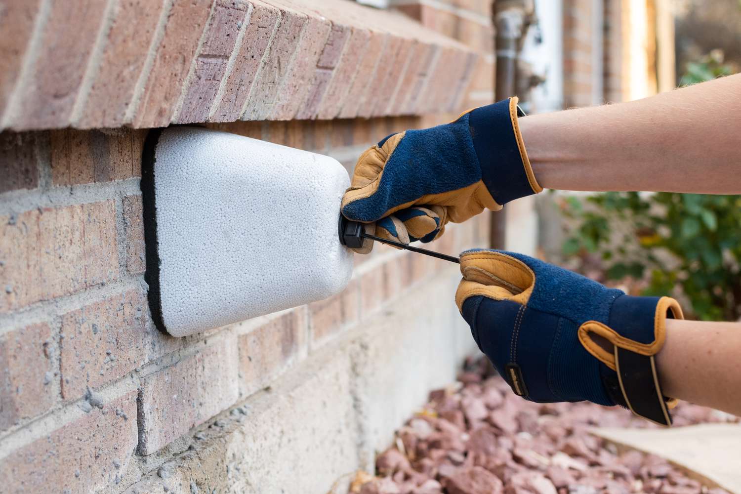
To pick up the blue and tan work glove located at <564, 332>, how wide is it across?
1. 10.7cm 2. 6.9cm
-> 1.
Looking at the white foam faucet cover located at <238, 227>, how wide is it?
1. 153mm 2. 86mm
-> 1.
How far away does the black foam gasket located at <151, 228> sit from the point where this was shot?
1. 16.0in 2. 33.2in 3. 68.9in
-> 2.
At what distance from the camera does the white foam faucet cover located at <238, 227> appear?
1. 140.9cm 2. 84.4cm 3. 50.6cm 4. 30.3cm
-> 2.
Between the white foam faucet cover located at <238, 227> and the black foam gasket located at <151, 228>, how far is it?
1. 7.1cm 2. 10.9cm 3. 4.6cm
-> 1.
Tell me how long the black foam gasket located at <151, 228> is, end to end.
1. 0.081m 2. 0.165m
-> 2.
